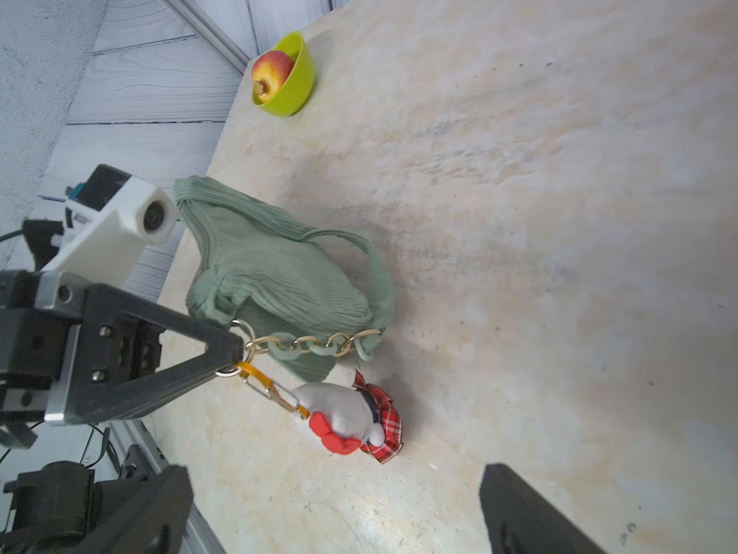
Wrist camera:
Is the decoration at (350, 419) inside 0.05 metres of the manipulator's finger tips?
no
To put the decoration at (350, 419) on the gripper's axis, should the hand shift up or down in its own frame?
down
